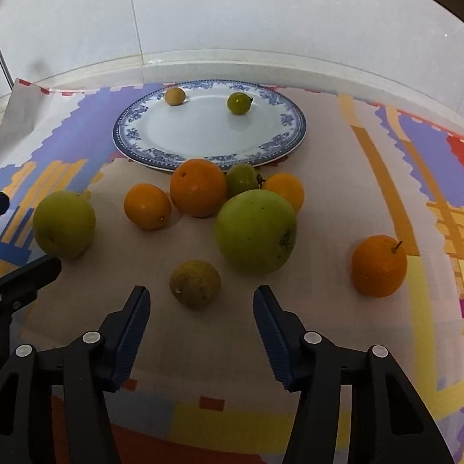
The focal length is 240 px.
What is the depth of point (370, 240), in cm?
12.6
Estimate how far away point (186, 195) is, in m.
0.161
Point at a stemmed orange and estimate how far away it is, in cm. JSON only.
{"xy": [378, 266], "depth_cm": 11.4}
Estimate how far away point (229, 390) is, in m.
0.109
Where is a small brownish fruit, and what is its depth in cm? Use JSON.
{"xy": [195, 283], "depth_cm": 12.5}
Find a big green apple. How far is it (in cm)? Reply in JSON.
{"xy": [255, 232], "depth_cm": 12.1}
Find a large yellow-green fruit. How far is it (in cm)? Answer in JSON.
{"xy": [64, 223], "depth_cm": 14.0}
